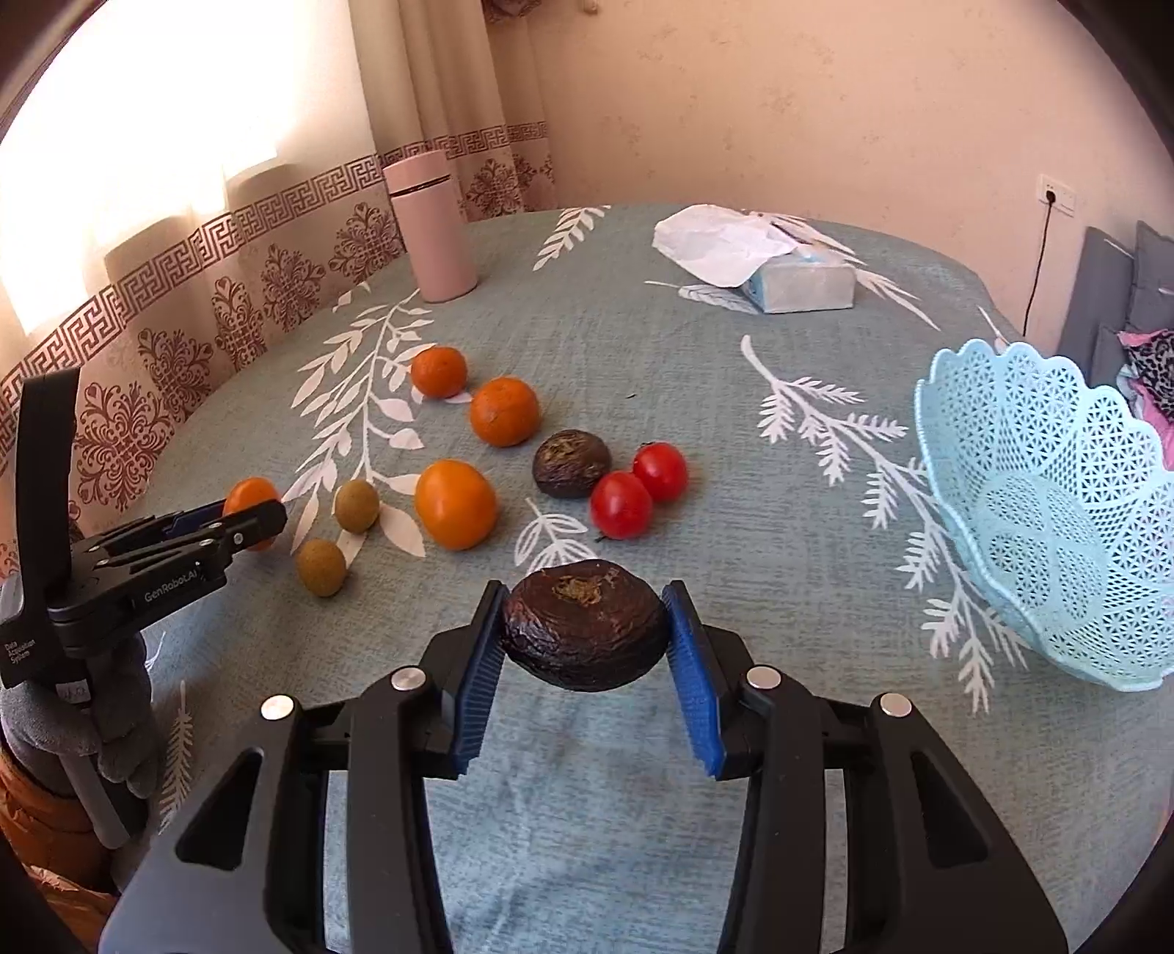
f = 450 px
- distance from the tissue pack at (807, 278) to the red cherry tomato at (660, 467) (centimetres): 23.3
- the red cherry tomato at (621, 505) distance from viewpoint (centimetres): 18.7
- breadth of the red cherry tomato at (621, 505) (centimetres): 2.8
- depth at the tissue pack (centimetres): 30.1
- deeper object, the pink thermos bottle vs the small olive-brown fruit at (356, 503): pink thermos bottle
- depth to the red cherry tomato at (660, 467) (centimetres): 20.2
